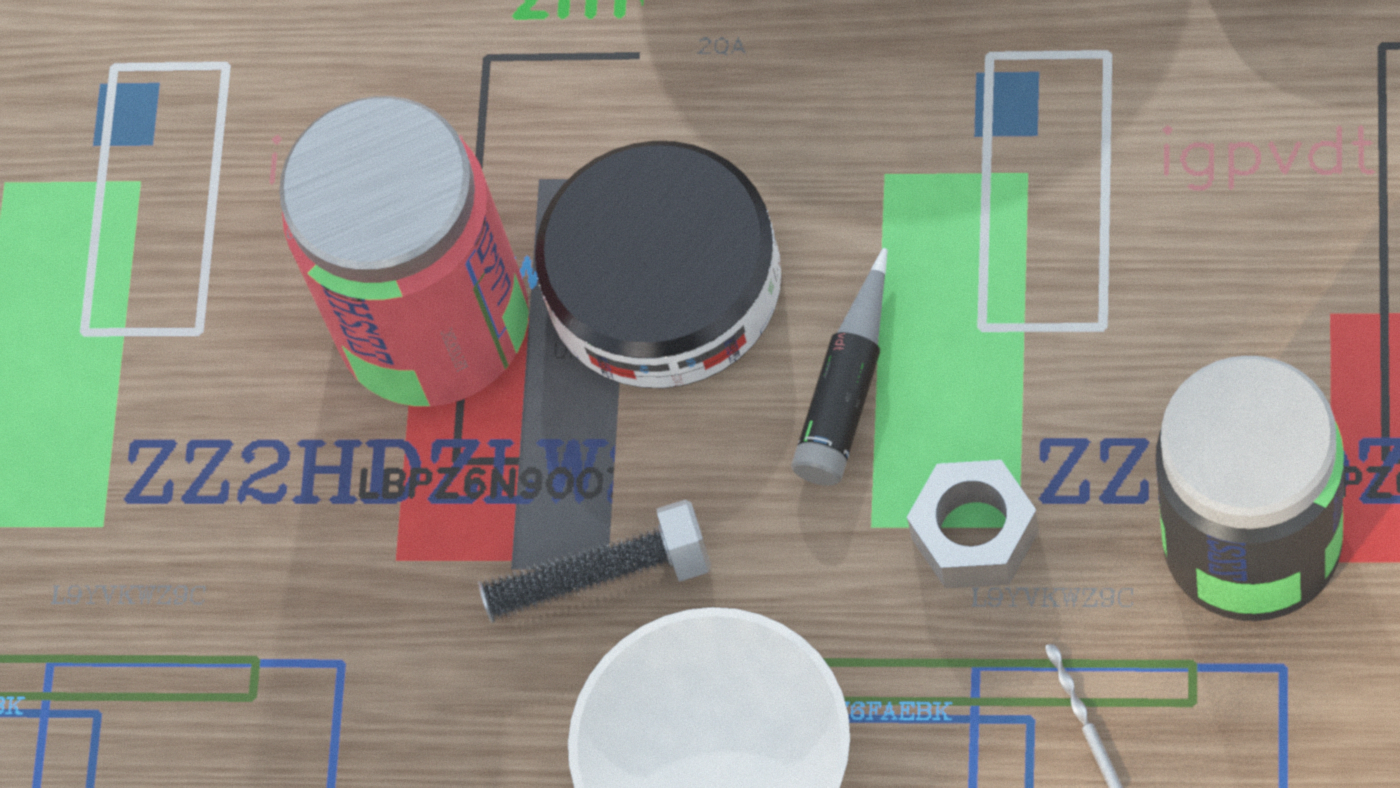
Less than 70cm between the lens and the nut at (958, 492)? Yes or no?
no

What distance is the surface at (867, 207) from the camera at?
166cm, roughly.

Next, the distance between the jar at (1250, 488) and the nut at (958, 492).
Roughly 14cm.

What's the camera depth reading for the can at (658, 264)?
The camera is 162cm from the can at (658, 264).

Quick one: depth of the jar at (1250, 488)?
About 149cm.

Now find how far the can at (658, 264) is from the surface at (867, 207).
roughly 9cm

